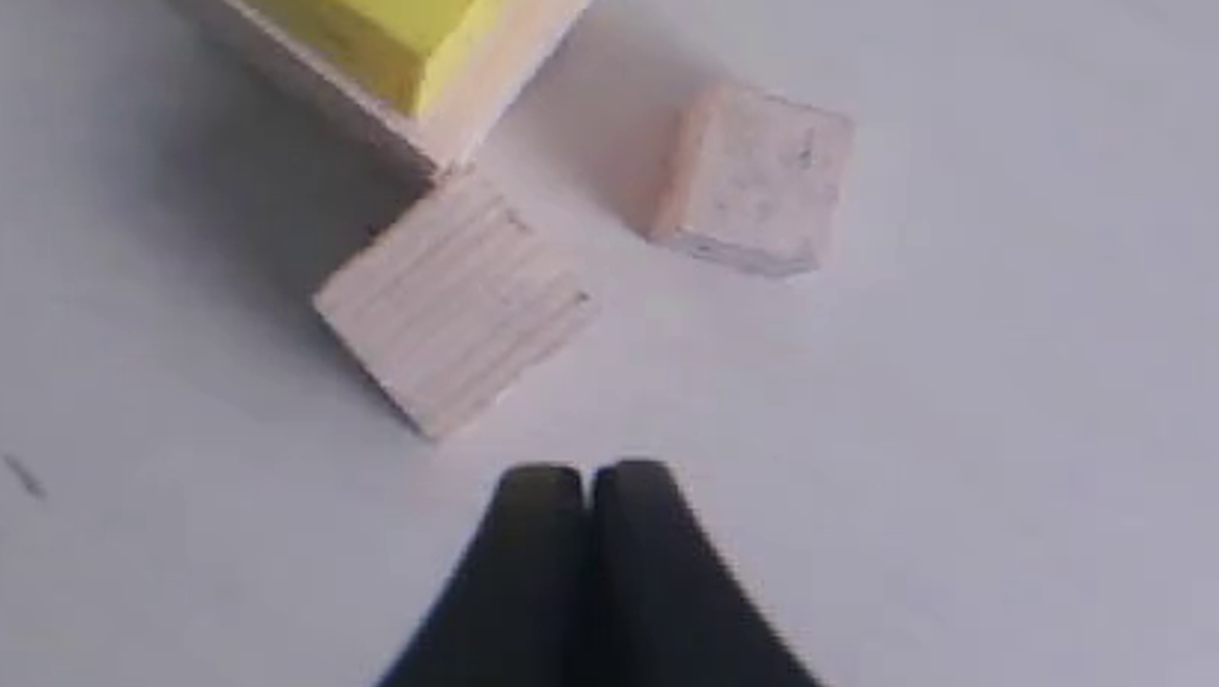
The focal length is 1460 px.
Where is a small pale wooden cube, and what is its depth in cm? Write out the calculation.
Pixel: (747, 206)
Opposite edges: (672, 157), (835, 205)
Span in the image = sqrt((835 - 672)^2 + (205 - 157)^2) = 170 px
Real span: about 4.4 cm
Depth = focal length * real span / span in the image = 1460 * 4.4 / 170 = 37.8 cm
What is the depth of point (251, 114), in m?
0.40
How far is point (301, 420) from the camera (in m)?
0.39
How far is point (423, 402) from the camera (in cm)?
34.1
